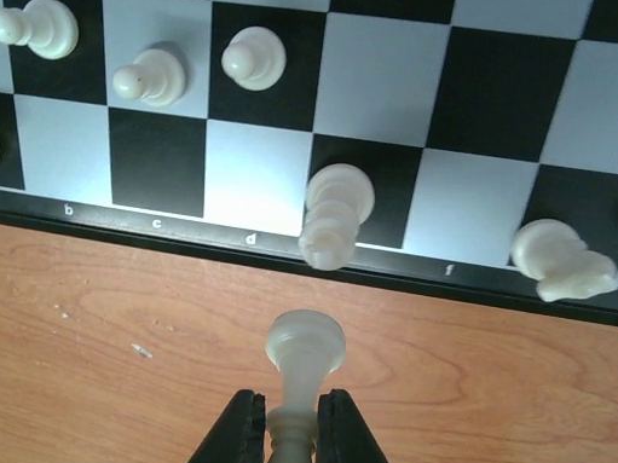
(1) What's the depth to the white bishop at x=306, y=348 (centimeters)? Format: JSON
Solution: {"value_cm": 10.4}
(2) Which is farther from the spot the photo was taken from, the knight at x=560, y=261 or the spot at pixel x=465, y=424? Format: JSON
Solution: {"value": "spot at pixel x=465, y=424"}
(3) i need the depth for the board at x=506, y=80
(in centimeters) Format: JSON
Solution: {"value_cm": 12.7}
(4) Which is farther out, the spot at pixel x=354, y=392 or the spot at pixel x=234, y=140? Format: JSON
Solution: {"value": "spot at pixel x=354, y=392"}
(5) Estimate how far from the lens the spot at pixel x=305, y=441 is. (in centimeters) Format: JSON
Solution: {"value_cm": 8.6}
